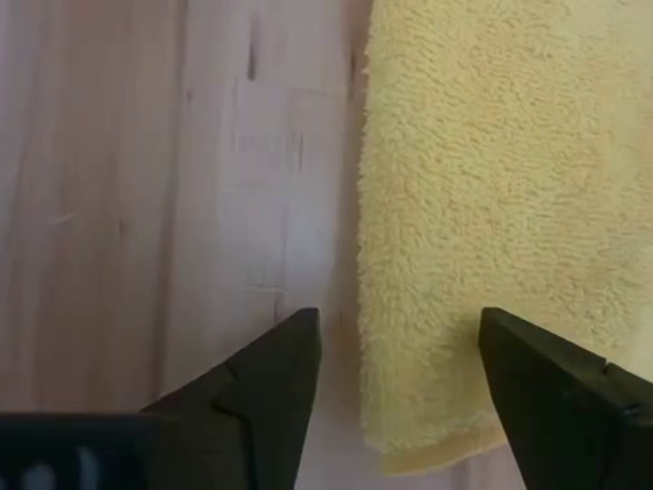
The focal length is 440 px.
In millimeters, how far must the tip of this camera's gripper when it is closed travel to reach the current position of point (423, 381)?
16

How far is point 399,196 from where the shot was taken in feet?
0.364

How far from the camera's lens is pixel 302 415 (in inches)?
3.43

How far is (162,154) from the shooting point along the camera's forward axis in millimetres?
96

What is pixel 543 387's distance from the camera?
0.240ft

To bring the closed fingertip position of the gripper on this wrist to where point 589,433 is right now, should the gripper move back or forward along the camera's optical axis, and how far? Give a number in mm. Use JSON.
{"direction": "back", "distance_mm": 47}

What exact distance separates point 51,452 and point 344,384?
7.6 centimetres

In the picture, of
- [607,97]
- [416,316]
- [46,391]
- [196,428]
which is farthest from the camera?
[607,97]

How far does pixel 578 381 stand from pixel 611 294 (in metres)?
0.078

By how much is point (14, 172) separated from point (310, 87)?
0.064 meters

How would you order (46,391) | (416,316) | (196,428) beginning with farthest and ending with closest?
(416,316) > (46,391) > (196,428)

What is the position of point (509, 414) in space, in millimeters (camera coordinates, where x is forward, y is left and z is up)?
(87, -37, -34)

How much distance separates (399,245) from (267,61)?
54mm

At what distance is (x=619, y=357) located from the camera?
125mm

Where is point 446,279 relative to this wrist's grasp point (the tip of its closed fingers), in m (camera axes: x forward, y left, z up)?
(0.005, -0.013, 0.010)

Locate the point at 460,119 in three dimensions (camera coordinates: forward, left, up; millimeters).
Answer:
(118, -37, 34)

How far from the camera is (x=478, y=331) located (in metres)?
0.115

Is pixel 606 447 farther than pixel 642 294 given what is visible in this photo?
No

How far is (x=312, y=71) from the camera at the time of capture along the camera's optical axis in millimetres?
108

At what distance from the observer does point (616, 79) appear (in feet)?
0.450

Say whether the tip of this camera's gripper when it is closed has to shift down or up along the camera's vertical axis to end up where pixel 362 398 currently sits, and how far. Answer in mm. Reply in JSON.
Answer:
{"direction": "down", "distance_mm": 18}

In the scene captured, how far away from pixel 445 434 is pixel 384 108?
3.33 inches

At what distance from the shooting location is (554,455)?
71 millimetres

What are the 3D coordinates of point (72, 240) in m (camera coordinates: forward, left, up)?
(0.090, 0.050, 0.001)

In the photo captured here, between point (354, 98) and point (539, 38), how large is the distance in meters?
0.066

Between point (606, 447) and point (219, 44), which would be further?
point (219, 44)
